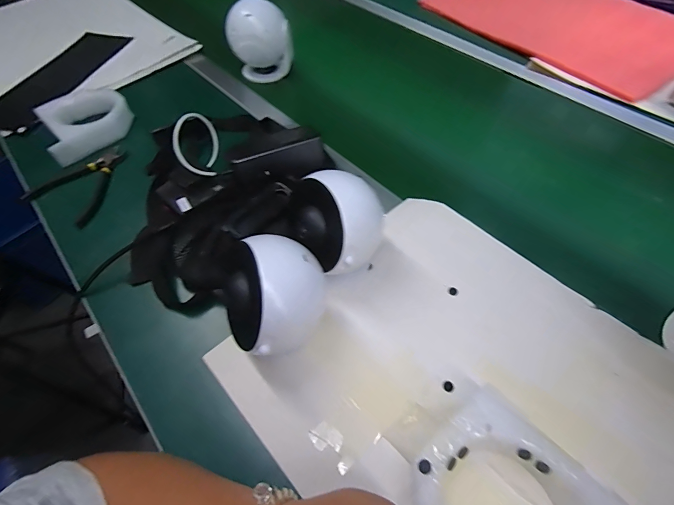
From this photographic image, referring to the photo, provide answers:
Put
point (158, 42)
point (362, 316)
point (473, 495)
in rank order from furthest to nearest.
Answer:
point (158, 42), point (362, 316), point (473, 495)

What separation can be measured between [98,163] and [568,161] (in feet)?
3.87

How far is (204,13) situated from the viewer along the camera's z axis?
49.10 inches

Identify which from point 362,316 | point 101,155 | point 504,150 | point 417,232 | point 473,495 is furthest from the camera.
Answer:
point 504,150

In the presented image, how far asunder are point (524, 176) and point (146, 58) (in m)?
1.08

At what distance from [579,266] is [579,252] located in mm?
39

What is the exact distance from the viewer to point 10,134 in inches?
23.47

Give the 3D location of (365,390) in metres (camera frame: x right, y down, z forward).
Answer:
(0.028, 0.135, 0.349)

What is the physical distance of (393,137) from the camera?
1.16m

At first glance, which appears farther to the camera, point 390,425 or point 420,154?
point 420,154

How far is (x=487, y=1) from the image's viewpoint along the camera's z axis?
890mm

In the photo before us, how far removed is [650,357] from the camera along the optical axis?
14.24 inches

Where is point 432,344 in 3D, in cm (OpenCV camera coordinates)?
(10.1, 9.7, 37.7)

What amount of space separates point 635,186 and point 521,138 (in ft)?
1.08

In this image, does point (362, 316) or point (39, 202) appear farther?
point (39, 202)

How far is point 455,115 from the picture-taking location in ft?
3.75

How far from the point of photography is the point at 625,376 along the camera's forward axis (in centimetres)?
35.4

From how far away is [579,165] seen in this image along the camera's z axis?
1.04 m

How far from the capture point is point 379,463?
0.31 metres

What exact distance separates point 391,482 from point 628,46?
3.465 feet

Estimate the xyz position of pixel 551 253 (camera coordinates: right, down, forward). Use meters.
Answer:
(0.657, 0.004, 1.094)

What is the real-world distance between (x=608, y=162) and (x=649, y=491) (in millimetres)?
964
